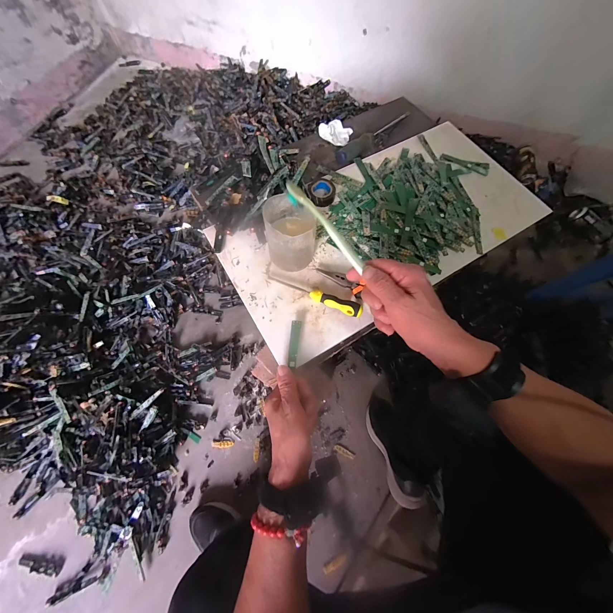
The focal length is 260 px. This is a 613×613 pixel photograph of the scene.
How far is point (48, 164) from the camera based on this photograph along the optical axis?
1.041 meters

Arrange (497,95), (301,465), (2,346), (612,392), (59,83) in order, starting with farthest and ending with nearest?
1. (59,83)
2. (497,95)
3. (612,392)
4. (2,346)
5. (301,465)

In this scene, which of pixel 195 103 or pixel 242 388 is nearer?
pixel 242 388

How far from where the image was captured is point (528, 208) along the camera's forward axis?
1.661ft

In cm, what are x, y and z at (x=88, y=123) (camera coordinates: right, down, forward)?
(-92.7, -78.0, 112.7)

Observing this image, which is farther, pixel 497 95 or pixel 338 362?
pixel 497 95

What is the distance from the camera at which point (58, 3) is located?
1035 millimetres

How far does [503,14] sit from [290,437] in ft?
4.441

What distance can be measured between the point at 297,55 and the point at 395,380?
1.352m

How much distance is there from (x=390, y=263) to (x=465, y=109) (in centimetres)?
119.3

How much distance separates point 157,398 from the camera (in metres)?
0.711

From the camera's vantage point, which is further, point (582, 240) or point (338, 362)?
point (582, 240)

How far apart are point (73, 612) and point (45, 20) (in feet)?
6.205

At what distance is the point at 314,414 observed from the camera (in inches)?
13.96

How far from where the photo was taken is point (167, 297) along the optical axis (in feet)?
2.739

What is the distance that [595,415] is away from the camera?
9.66 inches

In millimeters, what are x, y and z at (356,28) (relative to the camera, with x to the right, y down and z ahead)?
(185, -1041, 989)

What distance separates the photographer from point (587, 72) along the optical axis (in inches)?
35.18

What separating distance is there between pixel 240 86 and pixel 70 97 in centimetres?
75.3

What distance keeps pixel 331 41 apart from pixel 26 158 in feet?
4.218

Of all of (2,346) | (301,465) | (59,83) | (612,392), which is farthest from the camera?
(59,83)

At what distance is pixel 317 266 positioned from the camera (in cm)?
44.7

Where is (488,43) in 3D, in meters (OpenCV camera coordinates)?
(0.612, -0.887, 0.891)
